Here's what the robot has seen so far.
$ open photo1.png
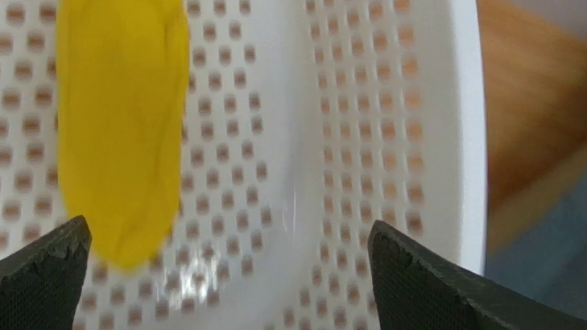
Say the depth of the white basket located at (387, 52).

20.1 centimeters

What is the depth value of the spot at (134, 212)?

18.0 centimeters

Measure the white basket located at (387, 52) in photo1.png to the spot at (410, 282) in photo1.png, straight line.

10.7 centimeters

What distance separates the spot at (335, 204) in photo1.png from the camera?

22.8 centimeters

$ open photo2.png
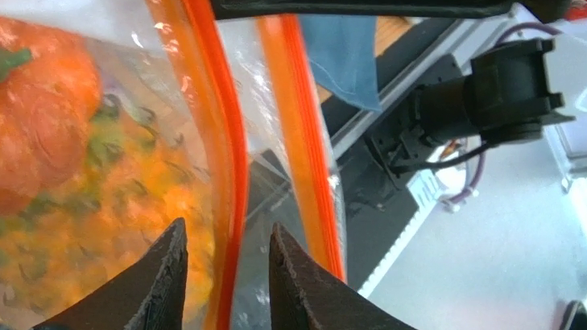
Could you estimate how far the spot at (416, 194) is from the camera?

56.2 centimeters

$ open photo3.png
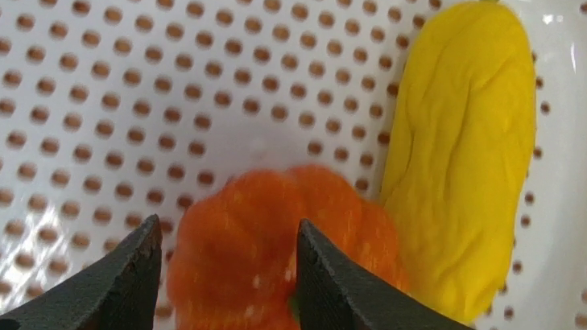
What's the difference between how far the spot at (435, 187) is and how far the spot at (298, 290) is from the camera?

4.8 centimeters

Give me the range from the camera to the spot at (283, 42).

21.3 centimeters

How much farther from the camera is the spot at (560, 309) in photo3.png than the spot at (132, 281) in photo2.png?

15.4 centimeters

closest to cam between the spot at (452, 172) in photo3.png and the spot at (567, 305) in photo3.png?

the spot at (452, 172) in photo3.png

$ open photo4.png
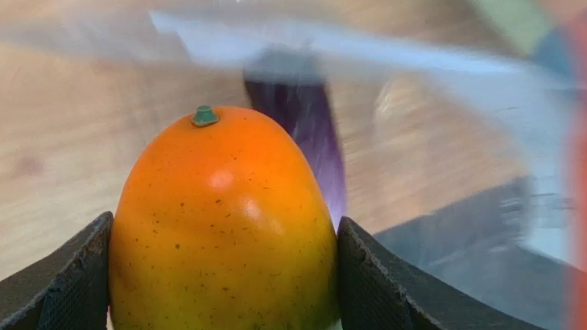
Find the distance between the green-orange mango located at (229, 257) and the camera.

12.1 centimeters

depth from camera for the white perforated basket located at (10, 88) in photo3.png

17.7 centimeters

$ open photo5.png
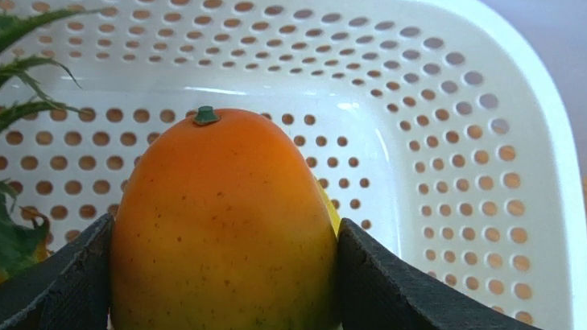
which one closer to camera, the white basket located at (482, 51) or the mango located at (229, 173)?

the mango

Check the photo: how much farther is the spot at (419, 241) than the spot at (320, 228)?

14.4 centimeters

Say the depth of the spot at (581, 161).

33.2 centimeters

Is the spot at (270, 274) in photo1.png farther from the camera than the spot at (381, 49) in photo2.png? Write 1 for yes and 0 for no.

0

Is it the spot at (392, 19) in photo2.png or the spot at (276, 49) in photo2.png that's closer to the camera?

the spot at (276, 49) in photo2.png

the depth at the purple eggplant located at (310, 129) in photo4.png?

35.1 centimeters

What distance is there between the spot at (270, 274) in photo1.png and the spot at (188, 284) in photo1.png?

3.7 centimeters

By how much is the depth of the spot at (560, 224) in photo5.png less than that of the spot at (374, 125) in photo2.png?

30.8 centimeters

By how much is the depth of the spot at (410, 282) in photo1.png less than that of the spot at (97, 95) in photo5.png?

10.6 centimeters

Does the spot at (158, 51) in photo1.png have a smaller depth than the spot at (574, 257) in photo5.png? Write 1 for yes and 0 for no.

1

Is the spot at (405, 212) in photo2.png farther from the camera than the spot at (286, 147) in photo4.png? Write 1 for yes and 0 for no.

1

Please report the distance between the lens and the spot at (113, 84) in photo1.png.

17.4 centimeters

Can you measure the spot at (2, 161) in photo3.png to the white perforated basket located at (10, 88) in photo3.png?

2.6 centimeters

